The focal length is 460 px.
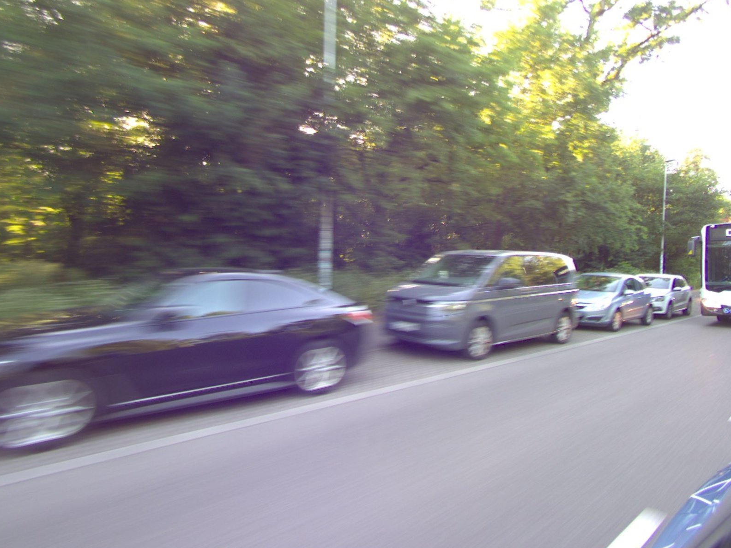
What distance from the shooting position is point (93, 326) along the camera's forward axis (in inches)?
157

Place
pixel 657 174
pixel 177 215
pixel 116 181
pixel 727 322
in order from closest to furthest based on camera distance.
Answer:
pixel 116 181, pixel 177 215, pixel 727 322, pixel 657 174

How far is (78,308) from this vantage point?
183 inches

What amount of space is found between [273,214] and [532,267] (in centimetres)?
591

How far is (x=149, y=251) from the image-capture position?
363 inches

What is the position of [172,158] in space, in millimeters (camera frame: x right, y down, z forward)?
(-3670, -2112, 8484)

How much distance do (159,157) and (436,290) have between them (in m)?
5.69

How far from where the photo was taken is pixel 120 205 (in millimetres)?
9388

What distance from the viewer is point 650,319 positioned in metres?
13.8

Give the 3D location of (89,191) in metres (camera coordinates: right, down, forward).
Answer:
(-4.97, -1.43, 7.94)

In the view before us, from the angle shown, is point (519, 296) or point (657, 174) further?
point (657, 174)

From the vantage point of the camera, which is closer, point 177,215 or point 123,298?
point 123,298

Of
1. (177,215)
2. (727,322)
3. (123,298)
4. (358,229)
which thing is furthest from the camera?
(727,322)

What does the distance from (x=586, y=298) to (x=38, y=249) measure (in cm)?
2123

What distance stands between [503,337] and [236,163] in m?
5.95

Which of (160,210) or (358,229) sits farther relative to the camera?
(358,229)

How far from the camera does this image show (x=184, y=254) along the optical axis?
9.46m

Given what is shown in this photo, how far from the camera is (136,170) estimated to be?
8.44 metres

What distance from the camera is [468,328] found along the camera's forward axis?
25.2 ft

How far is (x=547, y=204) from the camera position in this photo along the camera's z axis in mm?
18497

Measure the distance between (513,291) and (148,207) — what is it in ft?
24.8

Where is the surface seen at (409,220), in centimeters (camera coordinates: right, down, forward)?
(212, -251, 2256)

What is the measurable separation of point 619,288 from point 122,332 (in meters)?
12.3
